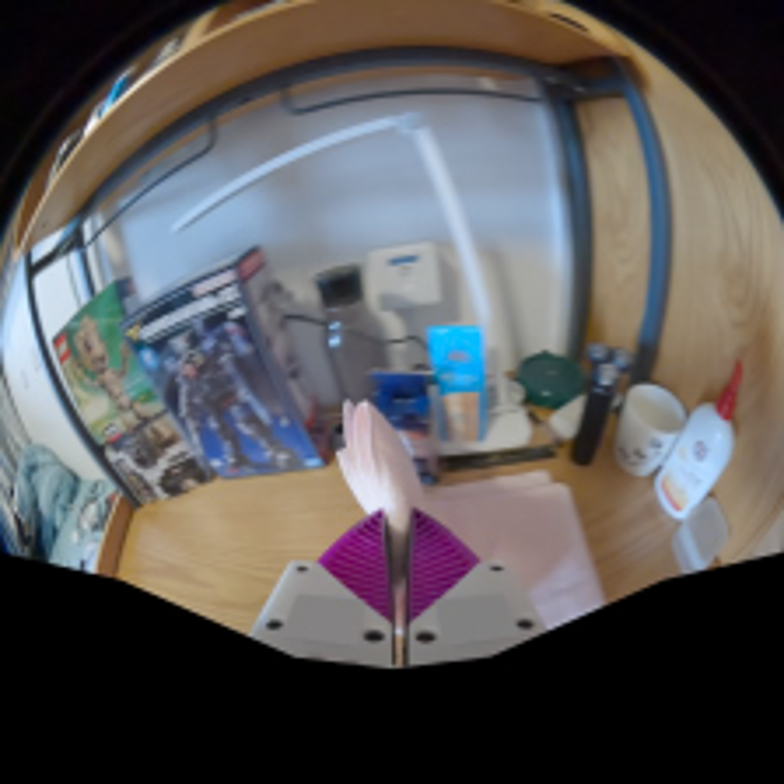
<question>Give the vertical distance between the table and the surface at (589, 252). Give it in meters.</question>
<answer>0.218</answer>
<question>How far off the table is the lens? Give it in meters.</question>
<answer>0.326</answer>
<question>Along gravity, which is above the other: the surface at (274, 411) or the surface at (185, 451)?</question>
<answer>surface at (274, 411)</answer>
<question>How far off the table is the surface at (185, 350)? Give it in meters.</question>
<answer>0.236</answer>
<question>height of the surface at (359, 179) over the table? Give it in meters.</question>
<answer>0.361</answer>
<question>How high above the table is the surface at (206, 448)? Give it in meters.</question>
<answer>0.079</answer>
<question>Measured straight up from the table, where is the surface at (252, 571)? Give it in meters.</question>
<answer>0.000</answer>
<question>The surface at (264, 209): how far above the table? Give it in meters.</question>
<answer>0.357</answer>
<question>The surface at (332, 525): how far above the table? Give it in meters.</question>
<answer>0.000</answer>
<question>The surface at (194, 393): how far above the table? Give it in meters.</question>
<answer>0.176</answer>
